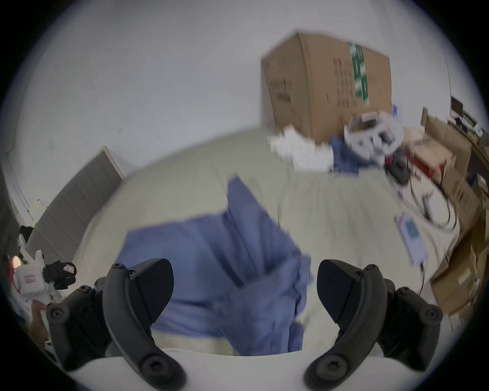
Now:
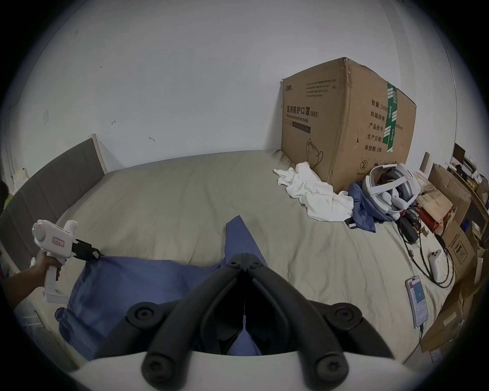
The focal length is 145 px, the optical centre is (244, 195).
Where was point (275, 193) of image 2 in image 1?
[267, 156]
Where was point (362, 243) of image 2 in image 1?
[345, 184]
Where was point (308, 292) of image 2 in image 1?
[293, 222]
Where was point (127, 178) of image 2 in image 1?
[144, 175]
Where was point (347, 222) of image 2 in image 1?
[329, 167]
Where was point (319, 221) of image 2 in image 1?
[304, 170]
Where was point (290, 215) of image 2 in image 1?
[279, 169]
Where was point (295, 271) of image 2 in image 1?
[282, 208]
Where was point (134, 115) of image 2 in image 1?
[137, 122]
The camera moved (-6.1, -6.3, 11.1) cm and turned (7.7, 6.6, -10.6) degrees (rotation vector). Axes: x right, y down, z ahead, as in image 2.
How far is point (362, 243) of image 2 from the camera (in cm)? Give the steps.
In image 1: (345, 184)
Lens distortion: too large to triangulate
Depth ≈ 30.0 cm
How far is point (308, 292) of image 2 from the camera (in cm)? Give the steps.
In image 1: (293, 222)
Lens distortion: too large to triangulate
Depth ≈ 22.7 cm
